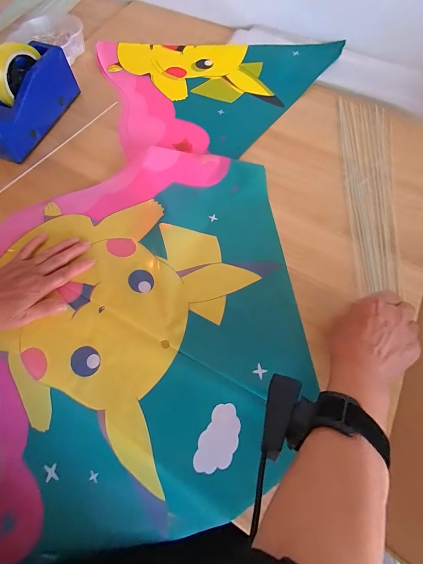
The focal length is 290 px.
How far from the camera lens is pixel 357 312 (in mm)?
357

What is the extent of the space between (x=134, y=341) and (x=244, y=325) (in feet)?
0.470

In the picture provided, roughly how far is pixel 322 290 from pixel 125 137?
0.411m

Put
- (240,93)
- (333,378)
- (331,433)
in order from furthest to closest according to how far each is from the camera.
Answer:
1. (240,93)
2. (333,378)
3. (331,433)

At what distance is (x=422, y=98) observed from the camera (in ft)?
1.750

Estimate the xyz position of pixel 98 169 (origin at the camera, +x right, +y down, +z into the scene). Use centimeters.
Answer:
(-19.3, -19.3, 45.5)

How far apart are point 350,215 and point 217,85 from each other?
358 millimetres

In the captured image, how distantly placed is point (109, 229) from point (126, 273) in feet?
0.258

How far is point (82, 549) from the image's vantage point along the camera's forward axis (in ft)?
1.249

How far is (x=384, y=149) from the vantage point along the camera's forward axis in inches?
19.82

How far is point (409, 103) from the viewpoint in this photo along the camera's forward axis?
53.7cm

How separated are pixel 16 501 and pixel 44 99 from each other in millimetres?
601

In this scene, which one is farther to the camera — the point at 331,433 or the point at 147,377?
the point at 147,377

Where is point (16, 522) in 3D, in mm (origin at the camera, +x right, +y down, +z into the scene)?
(-253, 301, 411)

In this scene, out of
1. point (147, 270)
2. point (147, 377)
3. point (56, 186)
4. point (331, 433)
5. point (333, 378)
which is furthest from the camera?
point (56, 186)

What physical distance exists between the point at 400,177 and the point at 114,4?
793 millimetres

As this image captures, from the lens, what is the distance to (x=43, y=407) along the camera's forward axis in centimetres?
38.6

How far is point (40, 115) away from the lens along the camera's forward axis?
0.443m

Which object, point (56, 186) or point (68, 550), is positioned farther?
point (56, 186)

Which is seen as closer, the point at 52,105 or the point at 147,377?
the point at 147,377

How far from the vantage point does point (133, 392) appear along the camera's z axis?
365 mm

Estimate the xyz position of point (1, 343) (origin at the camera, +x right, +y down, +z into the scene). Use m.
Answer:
(-0.270, 0.077, 0.368)

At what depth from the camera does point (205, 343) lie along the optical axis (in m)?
0.389
